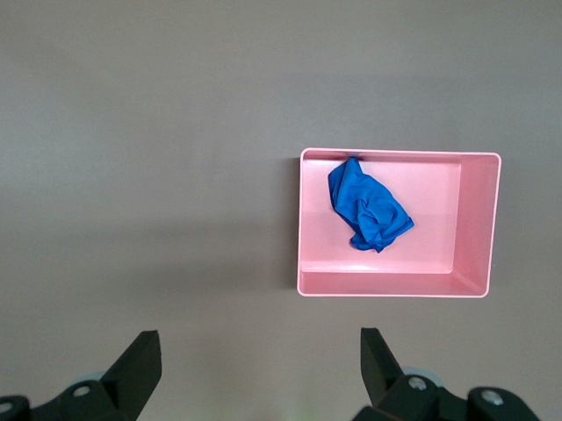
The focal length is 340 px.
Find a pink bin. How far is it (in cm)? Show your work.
Location: (445, 189)
Opposite edges: (300, 221), (494, 226)
Size in pixels = √((494 − 300)² + (226 − 221)²) = 194 px
Physical size ≈ 33.1 cm
Depth = focal length × physical size / size in pixels = 340 × 33.1 / 194 = 58.0 cm
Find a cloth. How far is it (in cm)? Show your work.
Location: (362, 201)
Opposite edges: (333, 170), (390, 243)
Size in pixels = √((390 − 333)² + (243 − 170)²) = 93 px
Physical size ≈ 16.9 cm
Depth = focal length × physical size / size in pixels = 340 × 16.9 / 93 = 61.8 cm
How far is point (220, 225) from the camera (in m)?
0.647
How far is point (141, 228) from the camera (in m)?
0.646
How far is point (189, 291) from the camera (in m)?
0.663
